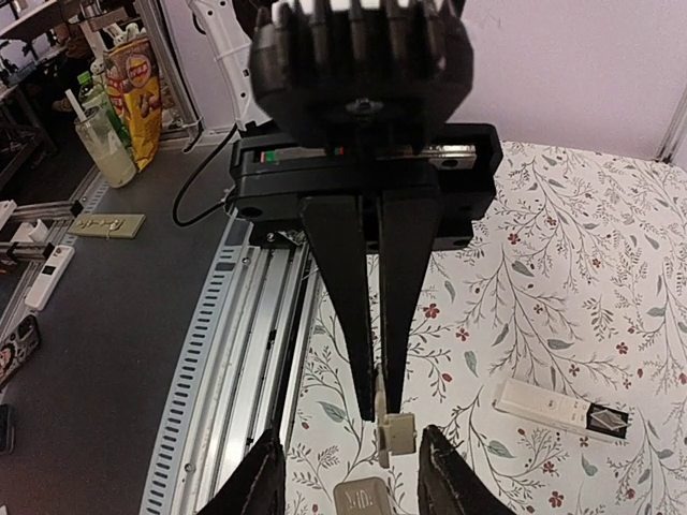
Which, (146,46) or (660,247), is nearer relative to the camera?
(660,247)

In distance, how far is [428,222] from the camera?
116 millimetres

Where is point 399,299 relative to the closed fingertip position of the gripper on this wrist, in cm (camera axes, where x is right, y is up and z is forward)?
(1.6, 3.8, 2.4)

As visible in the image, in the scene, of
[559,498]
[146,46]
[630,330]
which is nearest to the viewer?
[559,498]

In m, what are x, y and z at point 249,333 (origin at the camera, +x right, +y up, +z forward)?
(-0.113, -0.093, 0.419)

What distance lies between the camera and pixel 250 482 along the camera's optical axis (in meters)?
0.07

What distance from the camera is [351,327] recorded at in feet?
0.39

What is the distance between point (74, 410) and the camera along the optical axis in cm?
36.4

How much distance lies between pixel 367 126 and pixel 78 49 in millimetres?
3382

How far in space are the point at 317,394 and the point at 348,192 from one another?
30.1cm

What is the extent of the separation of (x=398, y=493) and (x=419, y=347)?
0.16 meters

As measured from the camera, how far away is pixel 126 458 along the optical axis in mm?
327

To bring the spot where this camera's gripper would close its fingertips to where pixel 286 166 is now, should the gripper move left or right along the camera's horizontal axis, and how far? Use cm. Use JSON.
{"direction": "left", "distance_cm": 2.2}

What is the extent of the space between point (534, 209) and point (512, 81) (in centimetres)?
25.0

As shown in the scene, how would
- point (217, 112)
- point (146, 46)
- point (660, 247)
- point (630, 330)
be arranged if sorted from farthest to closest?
point (217, 112), point (146, 46), point (660, 247), point (630, 330)

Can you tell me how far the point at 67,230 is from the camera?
583mm

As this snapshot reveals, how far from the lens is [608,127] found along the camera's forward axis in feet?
1.87

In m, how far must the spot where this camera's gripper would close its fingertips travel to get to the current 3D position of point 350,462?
0.27

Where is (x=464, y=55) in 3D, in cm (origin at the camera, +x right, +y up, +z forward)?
(1.8, 3.0, 4.8)

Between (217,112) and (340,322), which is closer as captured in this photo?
(340,322)

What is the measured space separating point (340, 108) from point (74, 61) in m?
3.48

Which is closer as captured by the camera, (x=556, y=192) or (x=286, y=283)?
(x=286, y=283)

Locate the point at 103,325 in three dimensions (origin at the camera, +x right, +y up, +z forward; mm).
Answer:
(-347, -102, 443)

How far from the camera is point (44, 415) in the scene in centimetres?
35.8

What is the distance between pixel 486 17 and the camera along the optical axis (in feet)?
1.55

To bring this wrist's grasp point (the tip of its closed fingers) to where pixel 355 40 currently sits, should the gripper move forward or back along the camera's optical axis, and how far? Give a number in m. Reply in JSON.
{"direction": "back", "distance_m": 0.049}

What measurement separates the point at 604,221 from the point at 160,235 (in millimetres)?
698
